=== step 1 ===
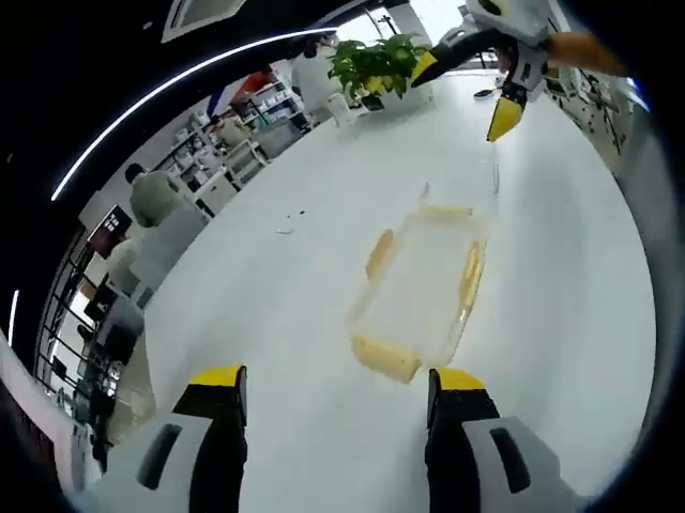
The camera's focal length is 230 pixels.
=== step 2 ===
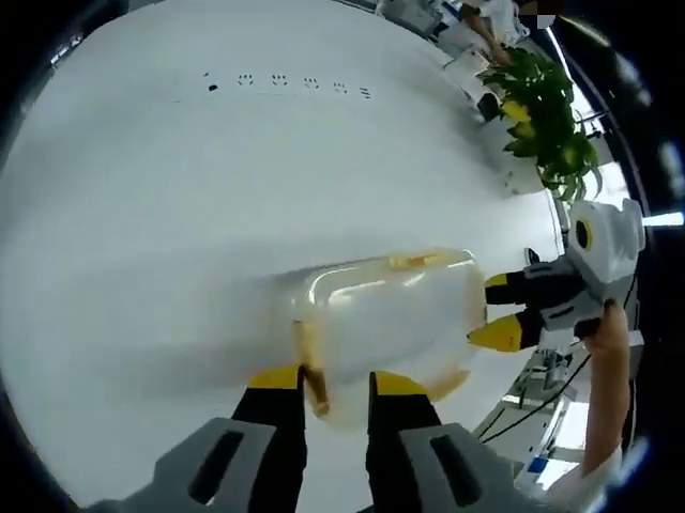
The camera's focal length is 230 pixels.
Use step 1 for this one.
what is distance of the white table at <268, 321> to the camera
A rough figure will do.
289 mm
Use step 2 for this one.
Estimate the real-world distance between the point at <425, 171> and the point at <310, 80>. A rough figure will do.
204 mm
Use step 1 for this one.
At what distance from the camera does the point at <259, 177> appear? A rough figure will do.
871 mm
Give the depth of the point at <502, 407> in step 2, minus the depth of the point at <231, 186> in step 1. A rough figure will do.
-1005 mm
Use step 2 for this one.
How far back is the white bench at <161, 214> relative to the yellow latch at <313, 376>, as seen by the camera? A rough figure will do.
29 mm
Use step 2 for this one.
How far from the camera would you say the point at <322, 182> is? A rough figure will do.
212 mm
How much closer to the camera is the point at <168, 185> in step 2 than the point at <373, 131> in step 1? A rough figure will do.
462 mm
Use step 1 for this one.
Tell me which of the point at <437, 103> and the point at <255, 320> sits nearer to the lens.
the point at <255, 320>
